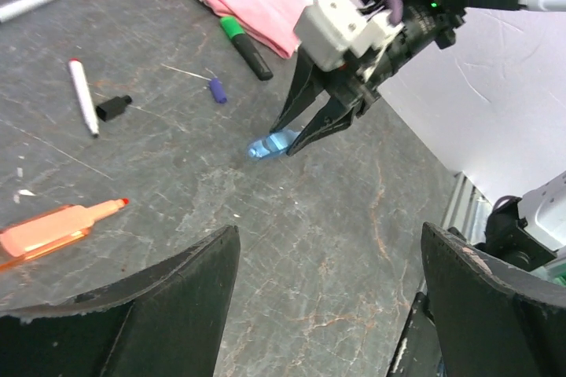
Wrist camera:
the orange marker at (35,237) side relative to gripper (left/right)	left
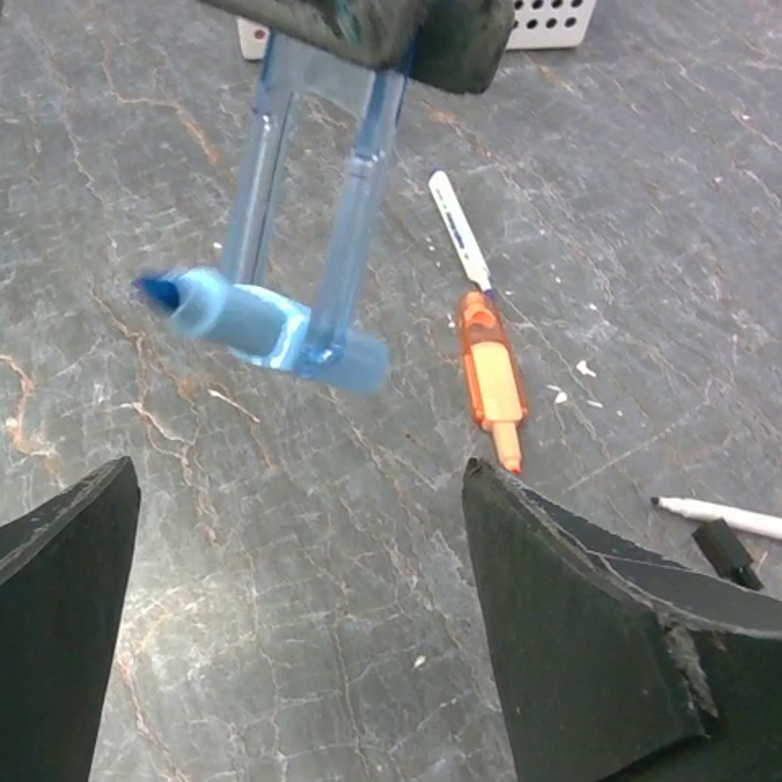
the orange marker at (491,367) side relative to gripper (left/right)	right
